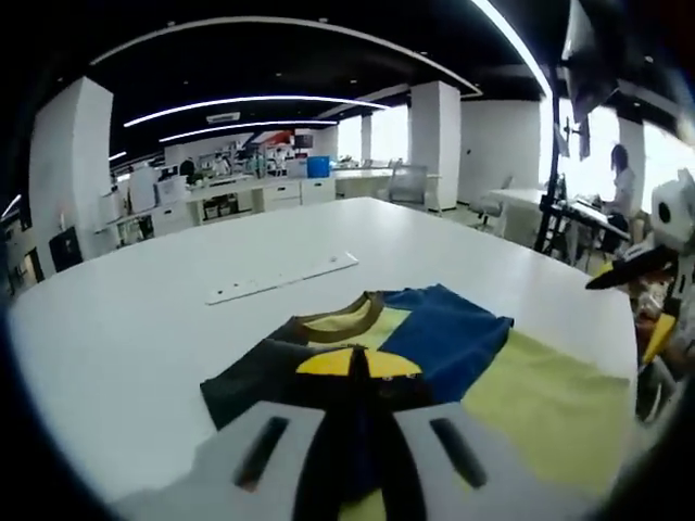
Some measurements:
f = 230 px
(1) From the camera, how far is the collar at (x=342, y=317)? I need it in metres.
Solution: 0.291
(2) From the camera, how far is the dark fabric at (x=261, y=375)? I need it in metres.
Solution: 0.199
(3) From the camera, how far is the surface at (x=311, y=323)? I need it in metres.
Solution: 0.277
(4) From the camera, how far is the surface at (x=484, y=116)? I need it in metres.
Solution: 3.492
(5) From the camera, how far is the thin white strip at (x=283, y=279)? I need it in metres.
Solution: 0.394
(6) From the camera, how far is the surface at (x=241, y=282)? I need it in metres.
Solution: 0.379
